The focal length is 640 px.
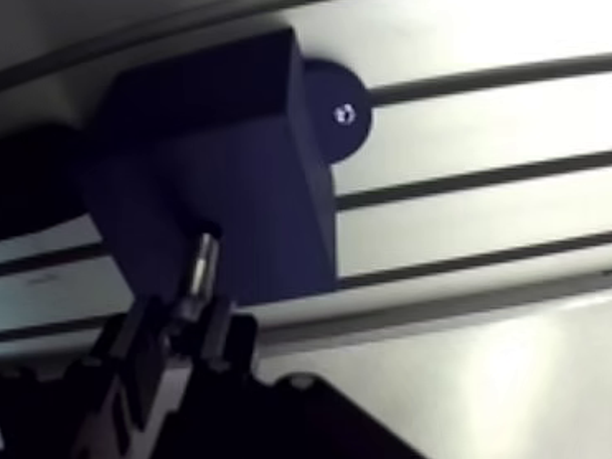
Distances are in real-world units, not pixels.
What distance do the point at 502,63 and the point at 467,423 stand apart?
0.788 feet

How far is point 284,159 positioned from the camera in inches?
7.58

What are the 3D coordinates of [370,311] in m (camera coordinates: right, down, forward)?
(0.034, 0.043, 0.336)

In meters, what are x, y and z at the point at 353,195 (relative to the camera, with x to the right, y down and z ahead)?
(0.022, -0.016, 0.292)

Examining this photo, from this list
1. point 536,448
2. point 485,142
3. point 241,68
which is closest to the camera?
point 241,68

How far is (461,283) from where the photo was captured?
323 millimetres

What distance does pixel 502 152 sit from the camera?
10.70 inches

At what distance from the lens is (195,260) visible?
19.4 cm

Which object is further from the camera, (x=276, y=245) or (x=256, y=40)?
(x=256, y=40)

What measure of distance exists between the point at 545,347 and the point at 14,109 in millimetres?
304

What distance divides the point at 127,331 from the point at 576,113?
0.21 m

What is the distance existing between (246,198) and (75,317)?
0.616 ft

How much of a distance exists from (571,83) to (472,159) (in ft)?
0.19

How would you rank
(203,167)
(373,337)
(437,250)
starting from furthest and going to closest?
(373,337), (437,250), (203,167)

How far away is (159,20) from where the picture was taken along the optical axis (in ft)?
0.79

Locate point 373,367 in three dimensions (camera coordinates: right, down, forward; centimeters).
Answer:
(3.8, 7.7, 34.9)

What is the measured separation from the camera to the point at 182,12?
0.24m

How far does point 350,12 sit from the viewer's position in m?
0.23

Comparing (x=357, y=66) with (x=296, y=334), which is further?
(x=296, y=334)

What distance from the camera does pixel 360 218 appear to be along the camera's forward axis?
0.29 metres

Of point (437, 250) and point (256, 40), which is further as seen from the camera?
point (437, 250)

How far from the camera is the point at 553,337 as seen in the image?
33.4 cm

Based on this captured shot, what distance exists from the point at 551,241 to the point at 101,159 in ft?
0.74
